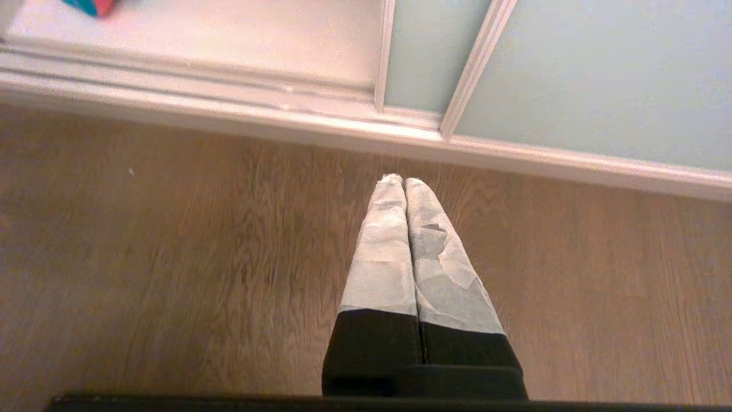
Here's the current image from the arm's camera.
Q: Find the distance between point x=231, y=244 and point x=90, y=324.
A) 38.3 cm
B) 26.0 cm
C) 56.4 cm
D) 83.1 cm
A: B
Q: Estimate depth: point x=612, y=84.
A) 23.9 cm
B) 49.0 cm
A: B
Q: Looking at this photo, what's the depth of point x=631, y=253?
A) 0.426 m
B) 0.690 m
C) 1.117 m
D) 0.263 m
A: B
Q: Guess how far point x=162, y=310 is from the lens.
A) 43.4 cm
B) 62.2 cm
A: B
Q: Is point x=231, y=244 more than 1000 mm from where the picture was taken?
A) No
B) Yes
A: A
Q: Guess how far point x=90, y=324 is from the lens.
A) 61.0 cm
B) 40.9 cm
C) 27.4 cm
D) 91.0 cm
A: A
